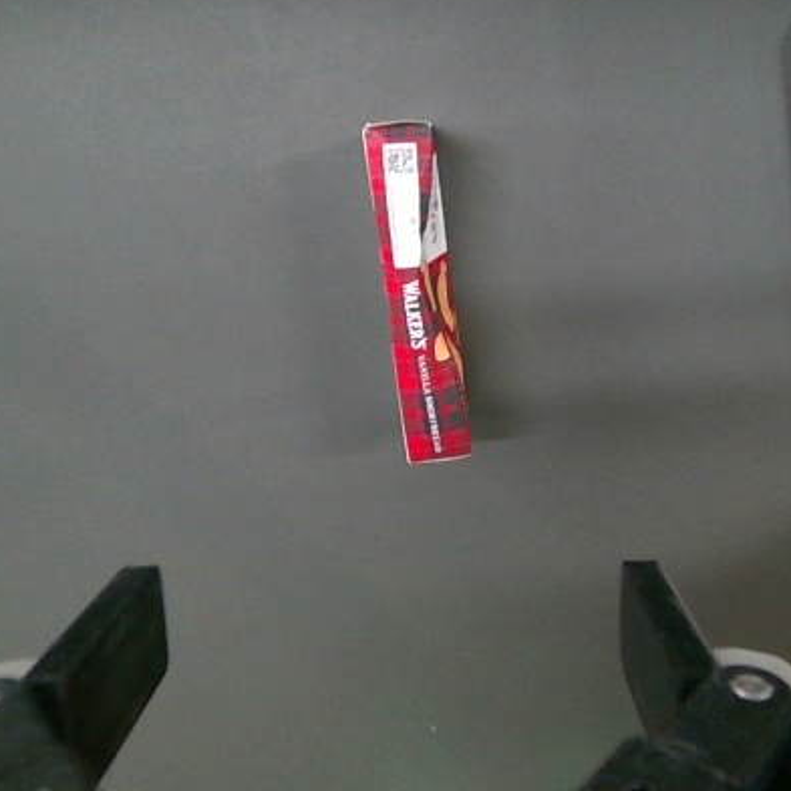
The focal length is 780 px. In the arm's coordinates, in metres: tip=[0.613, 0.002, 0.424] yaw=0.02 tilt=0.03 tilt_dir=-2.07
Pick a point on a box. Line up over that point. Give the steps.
Box: pixel (421, 290)
Spot straight below the gripper: (429, 304)
Gap right in the image ≈ -0.005 m
Gap up in the image ≈ 0.008 m
Image right, in the arm's axes = (cos(yaw), sin(yaw)) = (cos(0.02), sin(0.02)) = (1.000, 0.020)
Image up, in the arm's axes = (-sin(yaw), cos(yaw)) = (-0.020, 1.000)
Move = gap right × image right + gap up × image up = -0.005 × (1.000, 0.020) + 0.008 × (-0.020, 1.000) = (-0.005, 0.008) m
Goal = tip + move = (0.613, 0.002) + (-0.005, 0.008) = (0.608, 0.010) m
Distance to move = √((-0.005)² + 0.008²) = 0.009 m
Already lined up (within 0.02 m)? 0.009 < 0.02, so yes
